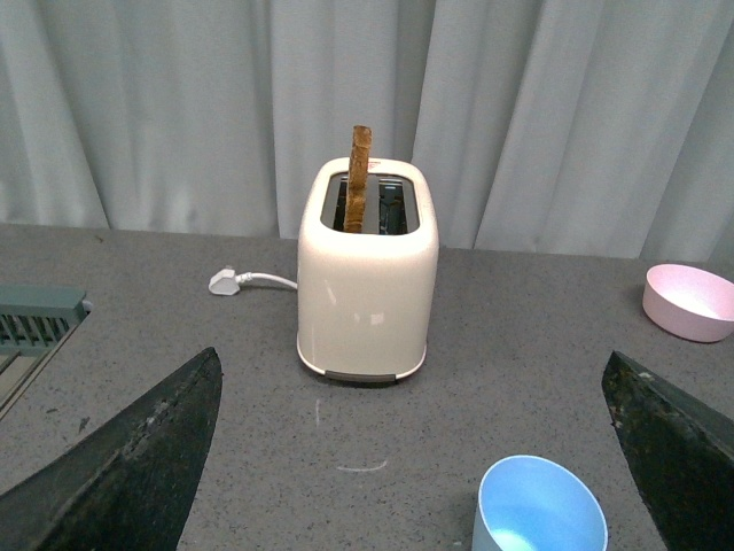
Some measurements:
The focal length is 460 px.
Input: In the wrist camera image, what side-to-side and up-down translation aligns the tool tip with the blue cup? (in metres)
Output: 0.111 m right, 0.239 m down
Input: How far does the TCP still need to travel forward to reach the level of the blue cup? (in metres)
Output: 0.124 m
